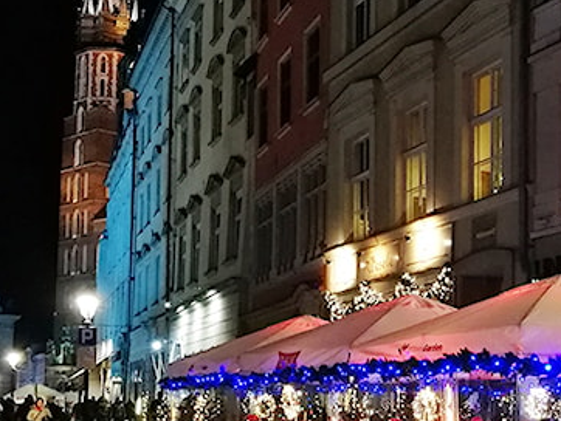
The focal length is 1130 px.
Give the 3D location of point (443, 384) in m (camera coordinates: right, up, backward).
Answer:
(2.06, -2.20, -14.16)

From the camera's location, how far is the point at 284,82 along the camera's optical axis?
36.0m

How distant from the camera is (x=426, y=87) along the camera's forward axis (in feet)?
82.9

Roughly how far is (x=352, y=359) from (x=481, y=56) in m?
11.4

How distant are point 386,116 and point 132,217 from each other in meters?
36.8

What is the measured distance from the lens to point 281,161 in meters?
35.6

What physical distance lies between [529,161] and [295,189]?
1329cm

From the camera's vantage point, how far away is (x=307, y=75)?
33589mm

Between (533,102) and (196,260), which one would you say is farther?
(196,260)

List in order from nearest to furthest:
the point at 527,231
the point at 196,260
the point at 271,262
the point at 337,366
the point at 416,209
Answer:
the point at 337,366 → the point at 527,231 → the point at 416,209 → the point at 271,262 → the point at 196,260

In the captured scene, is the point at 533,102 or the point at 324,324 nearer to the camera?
the point at 324,324

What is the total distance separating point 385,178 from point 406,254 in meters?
2.50

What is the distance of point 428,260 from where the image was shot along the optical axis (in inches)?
955

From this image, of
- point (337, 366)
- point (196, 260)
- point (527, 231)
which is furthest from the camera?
point (196, 260)

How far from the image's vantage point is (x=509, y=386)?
53.1ft

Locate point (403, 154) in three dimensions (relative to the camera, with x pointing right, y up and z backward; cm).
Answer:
(290, 134, -2686)

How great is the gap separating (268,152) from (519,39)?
1587 cm

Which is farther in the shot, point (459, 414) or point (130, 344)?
point (130, 344)

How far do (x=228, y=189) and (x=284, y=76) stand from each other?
6.83 m

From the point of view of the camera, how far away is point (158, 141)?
56.1 meters

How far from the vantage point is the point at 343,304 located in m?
28.4

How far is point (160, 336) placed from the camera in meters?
52.4

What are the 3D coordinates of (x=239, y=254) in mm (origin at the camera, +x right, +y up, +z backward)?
(-1365, -1508, -38932)
